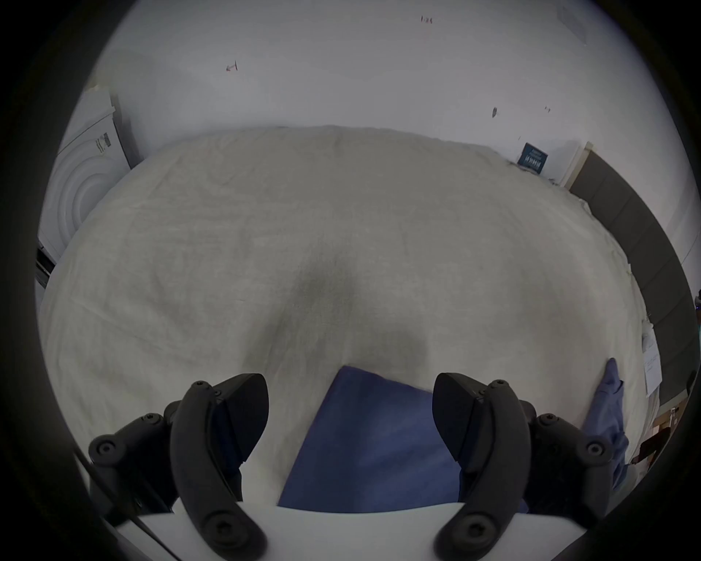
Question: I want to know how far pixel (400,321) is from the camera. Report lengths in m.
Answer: 0.174 metres

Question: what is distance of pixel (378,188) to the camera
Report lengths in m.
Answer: 0.296 metres

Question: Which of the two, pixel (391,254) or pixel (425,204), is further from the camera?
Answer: Pixel (425,204)

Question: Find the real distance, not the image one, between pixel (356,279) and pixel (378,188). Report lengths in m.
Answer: 0.177 metres

